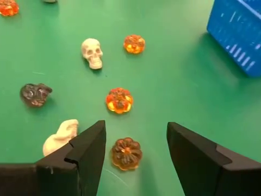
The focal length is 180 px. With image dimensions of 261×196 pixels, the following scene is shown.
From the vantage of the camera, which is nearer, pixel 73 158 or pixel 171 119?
pixel 73 158

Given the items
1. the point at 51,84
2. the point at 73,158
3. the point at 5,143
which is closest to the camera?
the point at 73,158

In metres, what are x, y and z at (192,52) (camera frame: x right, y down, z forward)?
(0.072, -0.054, 0.209)

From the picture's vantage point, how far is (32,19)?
204 mm

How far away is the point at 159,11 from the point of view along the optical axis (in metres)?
0.255

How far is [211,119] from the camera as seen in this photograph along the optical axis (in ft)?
0.507

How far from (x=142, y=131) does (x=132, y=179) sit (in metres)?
0.037

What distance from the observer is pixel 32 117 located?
0.437ft

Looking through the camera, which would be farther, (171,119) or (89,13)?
(89,13)

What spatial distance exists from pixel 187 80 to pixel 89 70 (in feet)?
0.321

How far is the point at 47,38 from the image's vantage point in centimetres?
18.9

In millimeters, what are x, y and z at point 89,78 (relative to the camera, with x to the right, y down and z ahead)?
(-38, -19, 165)

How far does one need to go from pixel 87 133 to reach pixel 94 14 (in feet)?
0.647

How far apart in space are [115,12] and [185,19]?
0.325 feet

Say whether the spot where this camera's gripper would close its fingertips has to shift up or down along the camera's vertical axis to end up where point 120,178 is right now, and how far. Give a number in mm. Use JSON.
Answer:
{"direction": "down", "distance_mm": 34}

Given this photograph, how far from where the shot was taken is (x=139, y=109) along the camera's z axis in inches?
5.92

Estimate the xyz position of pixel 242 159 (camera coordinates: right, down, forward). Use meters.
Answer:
(0.039, 0.022, 0.063)

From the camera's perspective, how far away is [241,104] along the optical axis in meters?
0.169

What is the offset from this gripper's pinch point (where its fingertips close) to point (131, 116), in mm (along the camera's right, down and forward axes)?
(-4, -4, 36)

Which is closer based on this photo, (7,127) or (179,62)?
(7,127)

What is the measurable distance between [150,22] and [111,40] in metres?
0.068

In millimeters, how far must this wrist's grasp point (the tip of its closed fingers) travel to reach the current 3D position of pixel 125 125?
32

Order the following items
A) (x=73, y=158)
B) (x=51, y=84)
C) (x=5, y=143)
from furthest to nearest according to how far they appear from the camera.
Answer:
(x=51, y=84) > (x=5, y=143) > (x=73, y=158)

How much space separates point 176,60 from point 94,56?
0.089 meters

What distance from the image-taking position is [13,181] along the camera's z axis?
33 mm

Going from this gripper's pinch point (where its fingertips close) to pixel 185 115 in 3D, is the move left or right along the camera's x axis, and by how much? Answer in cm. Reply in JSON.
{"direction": "right", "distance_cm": 4.2}

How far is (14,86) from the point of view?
14.8cm
